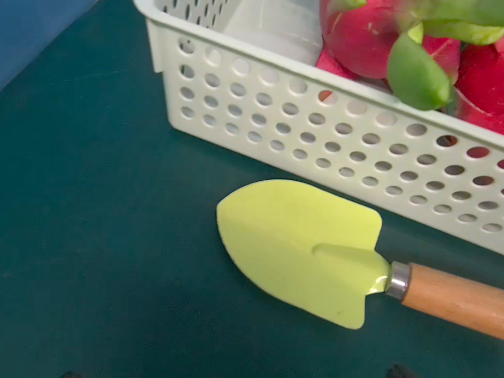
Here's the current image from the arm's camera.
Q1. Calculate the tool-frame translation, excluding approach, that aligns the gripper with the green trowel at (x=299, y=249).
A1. 3.9 cm right, 2.7 cm down

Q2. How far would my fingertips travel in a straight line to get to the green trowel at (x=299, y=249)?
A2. 10.0 cm

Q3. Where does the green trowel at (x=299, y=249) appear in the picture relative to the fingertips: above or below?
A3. above

